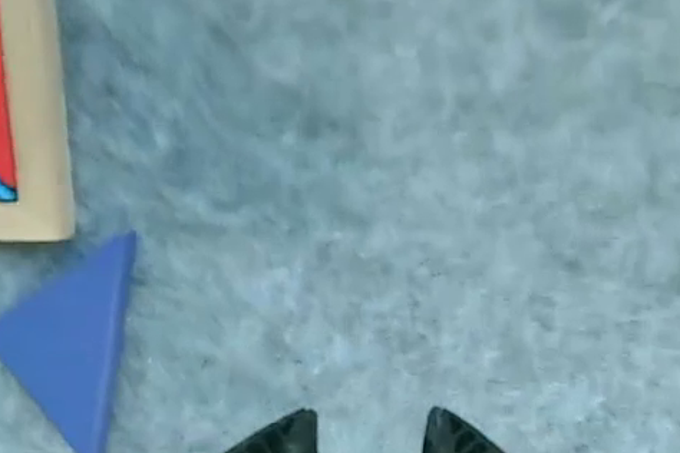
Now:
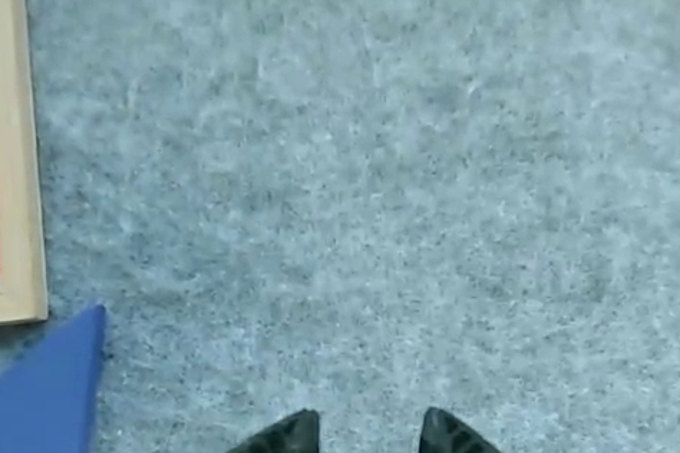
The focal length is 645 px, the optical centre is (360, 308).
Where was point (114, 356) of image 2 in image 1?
[145, 282]
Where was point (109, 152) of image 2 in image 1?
[143, 36]
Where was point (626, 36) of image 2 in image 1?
out of view
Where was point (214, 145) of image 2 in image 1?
[271, 44]
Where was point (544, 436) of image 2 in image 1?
[583, 418]
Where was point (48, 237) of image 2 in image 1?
[73, 138]
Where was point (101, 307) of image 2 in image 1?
[132, 233]
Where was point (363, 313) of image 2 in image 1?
[418, 271]
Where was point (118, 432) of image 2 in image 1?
[148, 360]
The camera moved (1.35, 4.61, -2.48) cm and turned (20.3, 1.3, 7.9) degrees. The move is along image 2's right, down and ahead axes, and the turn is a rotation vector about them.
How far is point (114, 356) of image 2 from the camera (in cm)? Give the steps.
Same point in image 1: (145, 282)
Lens distortion: small
With the camera's turn undone = (145, 282) rotated by (-20.3, -1.3, -7.9) degrees = (130, 552)
Disparity in y = 552 − 356 = 196 px
Pixels from centre = 552 − 308 = 244 px
Depth = (focal length × move down − pixels from centre × move ahead) / disparity = (645 × 4.61 − 244 × (-2.48)) / 196 = (2973.45 − (-605.12)) / 196 = 3578.57 / 196 = 18.3 cm
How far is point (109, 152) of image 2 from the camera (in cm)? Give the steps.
Same point in image 1: (143, 36)
Lens distortion: small
With the camera's turn undone = (143, 36) rotated by (-20.3, -1.3, -7.9) degrees = (125, 308)
Disparity in y = 308 − 152 = 156 px
Pixels from centre = 308 − 308 = 0 px
Depth = (focal length × move down − pixels from centre × move ahead) / disparity = (645 × 4.61 − 0 × (-2.48)) / 156 = (2973.45 − 0) / 156 = 2973.45 / 156 = 19.1 cm
